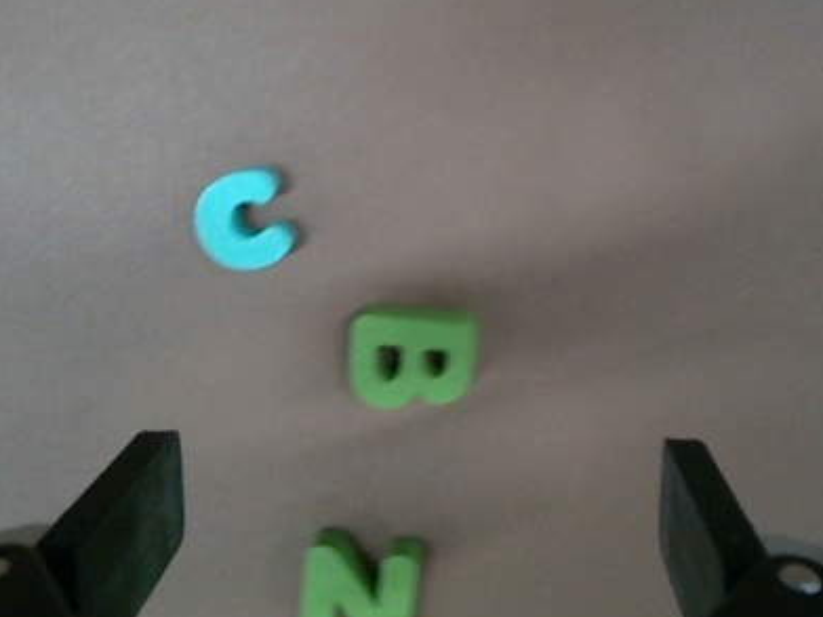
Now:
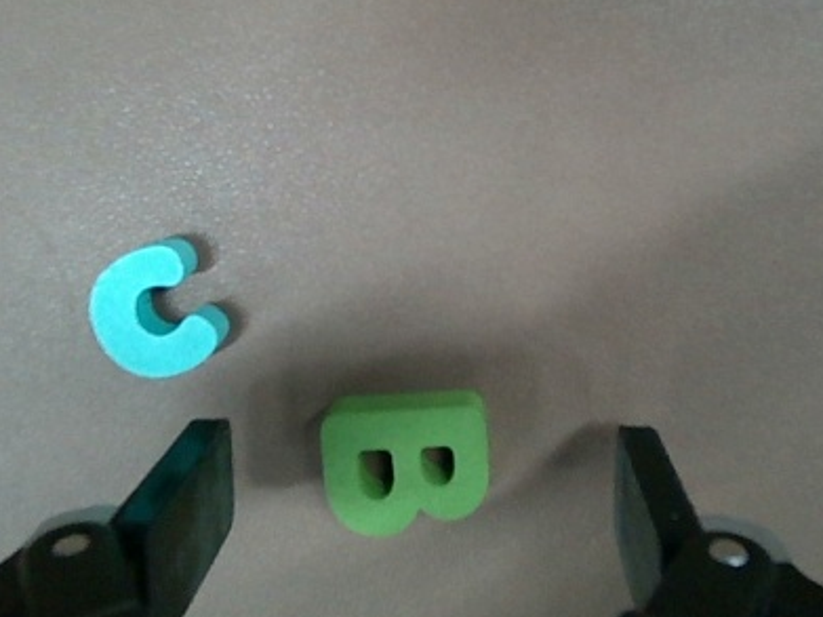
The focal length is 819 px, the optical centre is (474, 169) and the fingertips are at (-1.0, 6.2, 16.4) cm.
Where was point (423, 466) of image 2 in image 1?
[424, 362]
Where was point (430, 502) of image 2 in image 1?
[424, 389]
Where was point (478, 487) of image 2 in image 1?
[463, 383]
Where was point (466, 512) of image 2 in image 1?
[450, 400]
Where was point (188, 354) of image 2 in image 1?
[263, 255]
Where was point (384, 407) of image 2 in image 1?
[402, 316]
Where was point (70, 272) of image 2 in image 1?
[180, 181]
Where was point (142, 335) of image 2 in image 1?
[229, 237]
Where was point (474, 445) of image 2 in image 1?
[465, 352]
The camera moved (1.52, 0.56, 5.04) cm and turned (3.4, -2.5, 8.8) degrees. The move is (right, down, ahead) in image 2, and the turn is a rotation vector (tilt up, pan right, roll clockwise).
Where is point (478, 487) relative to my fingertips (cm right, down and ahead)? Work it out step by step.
Match in image 1: (463, 383)
Lens distortion: small
With the camera's turn undone = (463, 383) rotated by (-3.4, 2.5, -8.8) degrees = (536, 432)
Disparity in x = 536 − 478 = 58 px
Pixels from centre = 536 − 474 = 62 px
Depth = (focal length × move right − pixels from centre × move ahead) ÷ disparity = (819 × 1.52 − 62 × 5.04) ÷ 58 = (1244.88 − 312.48) ÷ 58 = 932.4 ÷ 58 = 16.1 cm
Right of the camera = (x − centre x) × depth ÷ focal length = (478 − 474) × 16.1 ÷ 819 = 0.1 cm
Down from the camera = (y − centre y) × depth ÷ focal length = (487 − 169) × 16.1 ÷ 819 = 6.3 cm
From the fingertips = (right, down, depth) − fingertips = (0.1, 6.3, 16.1) − (-1.0, 6.2, 16.4) = (1.1, 0.1, -0.3) cm
Is that point where the fingertips would close? yes
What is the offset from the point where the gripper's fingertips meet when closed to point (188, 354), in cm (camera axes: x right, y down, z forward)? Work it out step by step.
Match in image 1: (263, 255)
Lens distortion: small
With the camera's turn undone = (263, 255) rotated by (-3.4, 2.5, -8.8) degrees = (318, 332)
Disparity in x = 318 − 188 = 130 px
Pixels from centre = 318 − 474 = -156 px
Depth = (focal length × move right − pixels from centre × move ahead) ÷ disparity = (819 × 1.52 − (-156) × 5.04) ÷ 130 = (1244.88 − (-786.24)) ÷ 130 = 2031.12 ÷ 130 = 15.6 cm
Right of the camera = (x − centre x) × depth ÷ focal length = (188 − 474) × 15.6 ÷ 819 = -5.4 cm
Down from the camera = (y − centre y) × depth ÷ focal length = (354 − 169) × 15.6 ÷ 819 = 3.5 cm
From the fingertips = (right, down, depth) − fingertips = (-5.4, 3.5, 15.6) − (-1.0, 6.2, 16.4) = (-4.4, -2.7, -0.8) cm
Is that point where the fingertips would close? no
